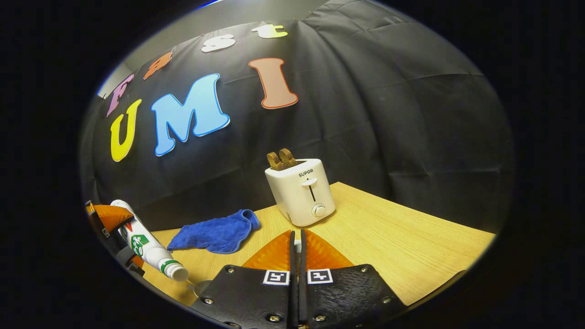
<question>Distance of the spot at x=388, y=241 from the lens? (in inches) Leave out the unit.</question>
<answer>7.1</answer>
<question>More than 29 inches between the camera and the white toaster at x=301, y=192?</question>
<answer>No.</answer>
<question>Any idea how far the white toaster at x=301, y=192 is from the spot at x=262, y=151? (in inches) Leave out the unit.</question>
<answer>11.6</answer>
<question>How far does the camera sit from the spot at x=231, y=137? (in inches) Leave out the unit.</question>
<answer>19.2</answer>
